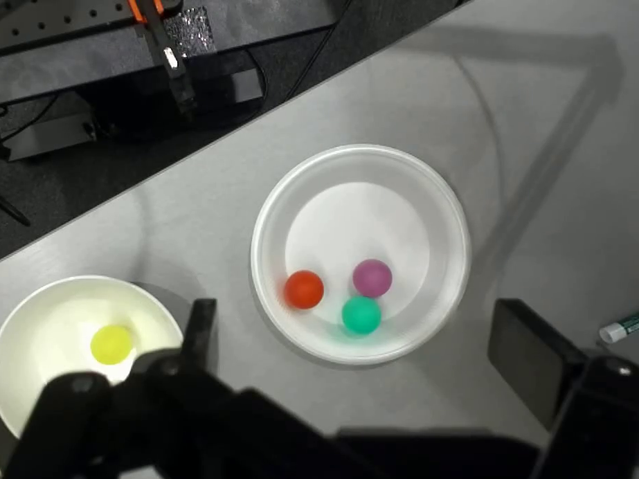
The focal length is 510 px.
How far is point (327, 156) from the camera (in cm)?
48.9
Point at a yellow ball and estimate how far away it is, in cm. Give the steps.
Pixel: (112, 345)
Opposite edges: (90, 345), (132, 345)
Span in pixels = 132 - 90 = 42 px
Actual span: about 4.0 cm
Distance = focal length * actual span / span in pixels = 510 * 4.0 / 42 = 48.6 cm
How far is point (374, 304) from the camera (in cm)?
50.8
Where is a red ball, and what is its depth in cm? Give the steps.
Pixel: (304, 289)
Opposite edges: (283, 290), (323, 290)
Span in pixels = 323 - 283 = 40 px
Actual span: about 4.2 cm
Distance = focal length * actual span / span in pixels = 510 * 4.2 / 40 = 53.5 cm
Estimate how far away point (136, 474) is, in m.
0.554
